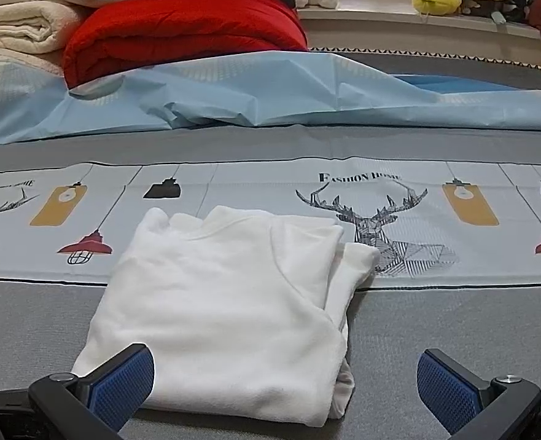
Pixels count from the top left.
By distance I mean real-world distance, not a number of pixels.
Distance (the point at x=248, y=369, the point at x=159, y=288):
12.8 centimetres.
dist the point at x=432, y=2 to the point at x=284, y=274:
125.5 centimetres.
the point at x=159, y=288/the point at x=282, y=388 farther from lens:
The point at x=159, y=288.
